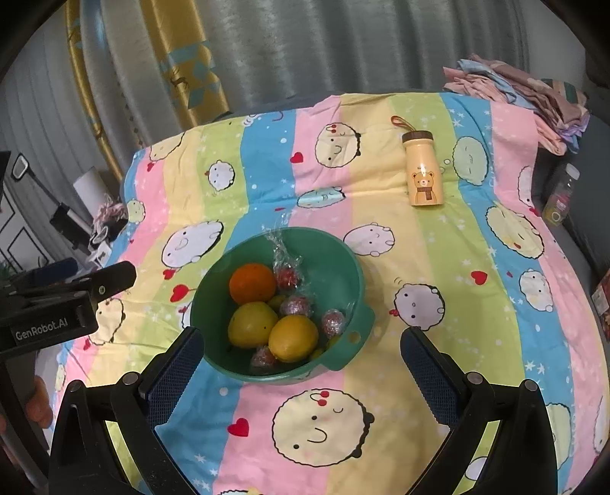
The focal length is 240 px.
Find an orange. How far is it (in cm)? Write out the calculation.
Pixel: (252, 281)
Opposite edges: (229, 286), (275, 280)
Apparent span = sqrt((275 - 229)^2 + (286 - 280)^2) = 46 px
Physical span: about 6.3 cm
Depth = focal length * physical span / apparent span = 240 * 6.3 / 46 = 32.9 cm
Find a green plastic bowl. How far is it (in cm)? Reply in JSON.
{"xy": [331, 270], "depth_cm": 30.1}
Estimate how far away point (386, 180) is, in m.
0.448
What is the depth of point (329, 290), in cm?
30.9
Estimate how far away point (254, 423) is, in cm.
21.7
